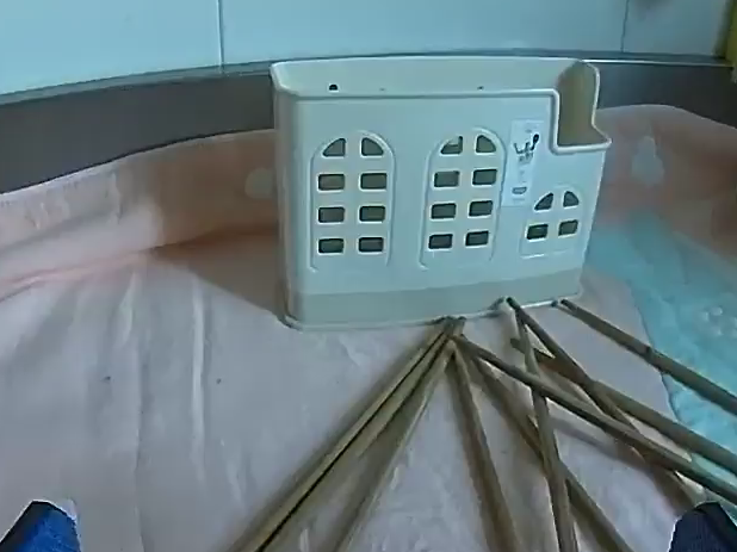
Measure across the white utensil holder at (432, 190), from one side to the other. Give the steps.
Actual size ~ 15.3 cm
Opposite edges: (439, 59), (445, 318)
Apparent size = sqrt((445 - 439)**2 + (318 - 59)**2) = 259 px
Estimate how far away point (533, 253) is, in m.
0.43
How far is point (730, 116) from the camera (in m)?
0.60
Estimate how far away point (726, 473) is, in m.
0.33
